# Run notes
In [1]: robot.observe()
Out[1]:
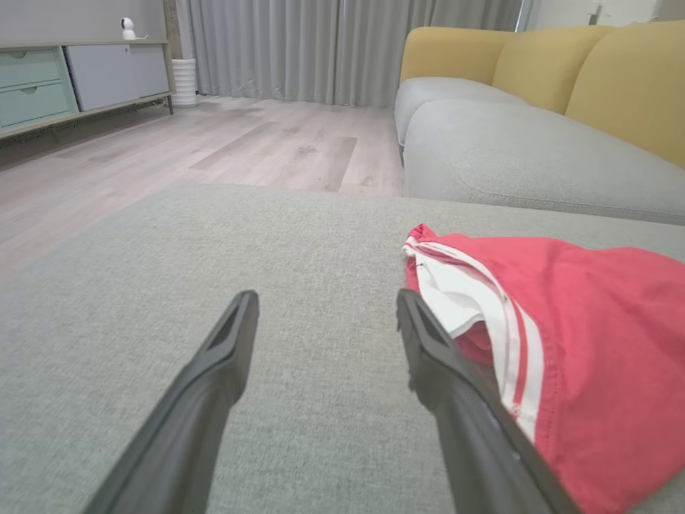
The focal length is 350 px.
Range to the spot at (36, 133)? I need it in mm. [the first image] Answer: ~1869 mm.
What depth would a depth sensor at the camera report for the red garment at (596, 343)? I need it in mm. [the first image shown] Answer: ~177 mm.
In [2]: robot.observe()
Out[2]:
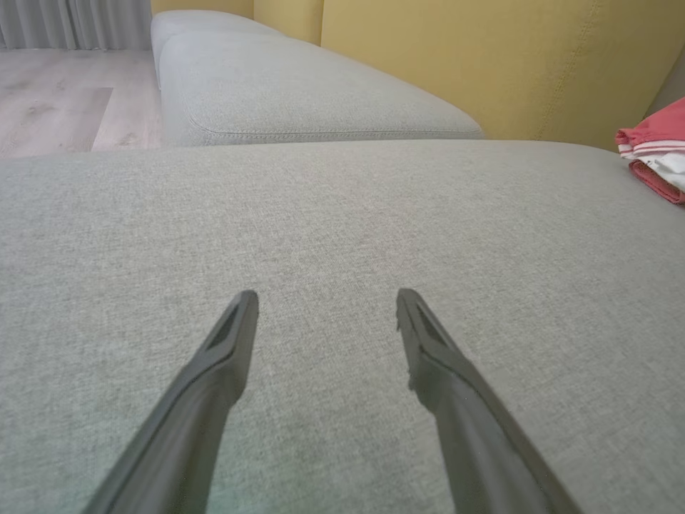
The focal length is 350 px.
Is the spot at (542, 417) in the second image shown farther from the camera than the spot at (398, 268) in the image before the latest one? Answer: No.
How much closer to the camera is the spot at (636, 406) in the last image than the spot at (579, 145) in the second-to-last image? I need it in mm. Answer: 635 mm.
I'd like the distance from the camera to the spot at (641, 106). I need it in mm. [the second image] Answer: ~685 mm.
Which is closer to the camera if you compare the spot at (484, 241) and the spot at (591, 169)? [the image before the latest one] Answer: The spot at (484, 241).
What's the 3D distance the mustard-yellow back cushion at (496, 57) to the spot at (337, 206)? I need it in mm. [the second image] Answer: ~663 mm.
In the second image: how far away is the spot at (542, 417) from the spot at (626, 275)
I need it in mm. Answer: ~134 mm.
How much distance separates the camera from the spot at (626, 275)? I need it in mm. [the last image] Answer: ~210 mm.
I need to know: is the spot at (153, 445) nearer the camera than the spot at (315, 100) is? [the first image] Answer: Yes.
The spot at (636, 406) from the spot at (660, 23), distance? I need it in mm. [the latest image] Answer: ~754 mm.
